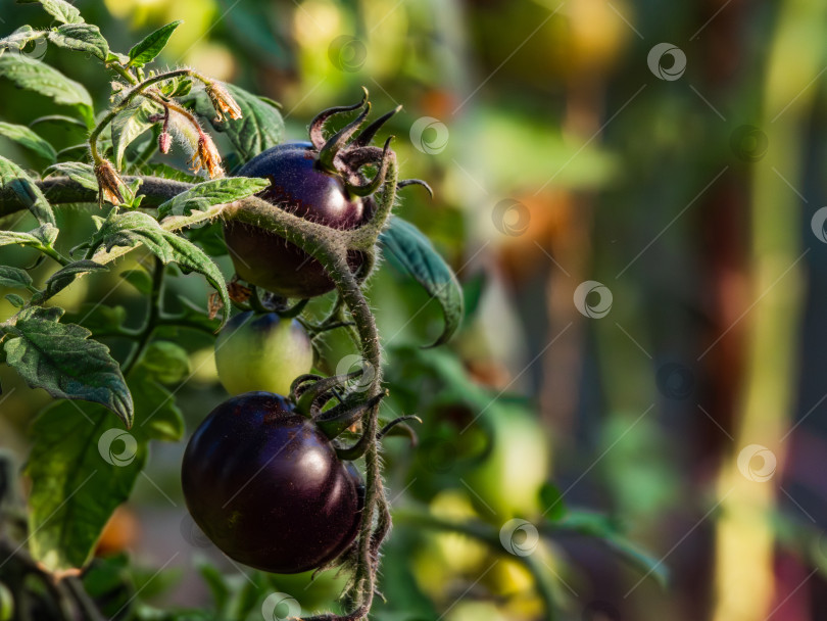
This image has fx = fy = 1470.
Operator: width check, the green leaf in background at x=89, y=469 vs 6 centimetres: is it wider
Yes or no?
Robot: no
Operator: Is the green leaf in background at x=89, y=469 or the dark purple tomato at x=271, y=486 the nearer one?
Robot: dark purple tomato
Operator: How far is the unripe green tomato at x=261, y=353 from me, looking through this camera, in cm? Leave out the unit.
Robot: 35.1
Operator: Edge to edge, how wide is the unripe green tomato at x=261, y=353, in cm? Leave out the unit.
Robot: 2.3
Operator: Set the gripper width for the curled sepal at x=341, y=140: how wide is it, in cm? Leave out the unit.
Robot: 0.4
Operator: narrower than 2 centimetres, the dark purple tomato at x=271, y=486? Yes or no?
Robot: no
